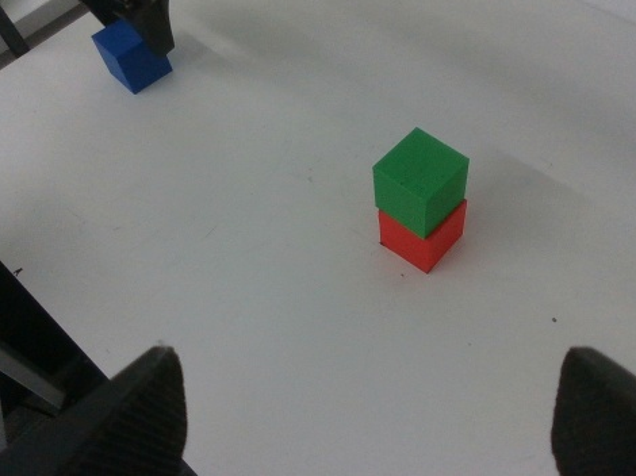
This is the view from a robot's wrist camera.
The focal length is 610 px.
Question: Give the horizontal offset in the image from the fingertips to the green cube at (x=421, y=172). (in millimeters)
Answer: Just about 54 mm to the right.

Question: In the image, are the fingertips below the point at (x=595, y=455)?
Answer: No.

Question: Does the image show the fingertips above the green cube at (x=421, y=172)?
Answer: No.

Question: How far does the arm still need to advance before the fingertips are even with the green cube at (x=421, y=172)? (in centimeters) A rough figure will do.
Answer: Estimated 32 cm.

